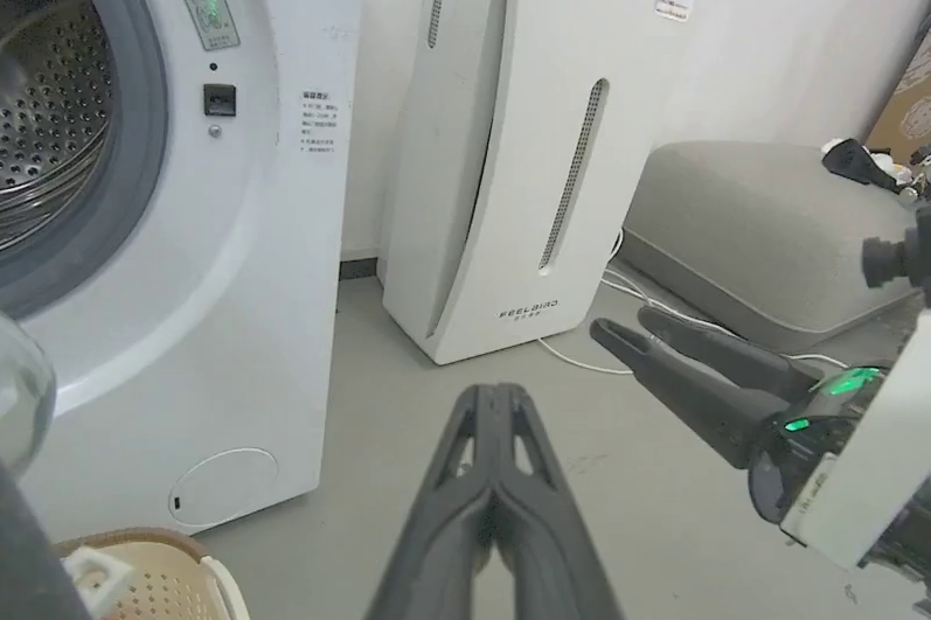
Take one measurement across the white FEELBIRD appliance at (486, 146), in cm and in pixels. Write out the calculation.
Actual size ≈ 40.4 cm
Endpoints: (399, 130), (639, 175)
Size in pixels = √((639 − 399)² + (175 − 130)²) = 244 px
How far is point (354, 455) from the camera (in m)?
0.79
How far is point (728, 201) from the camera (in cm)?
122.9
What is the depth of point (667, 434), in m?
1.00
